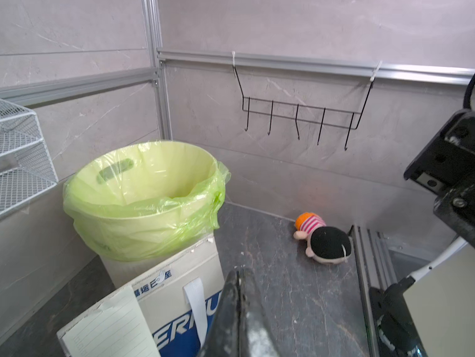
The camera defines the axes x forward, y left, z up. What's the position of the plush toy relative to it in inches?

(22.5, -9.6, -8.0)

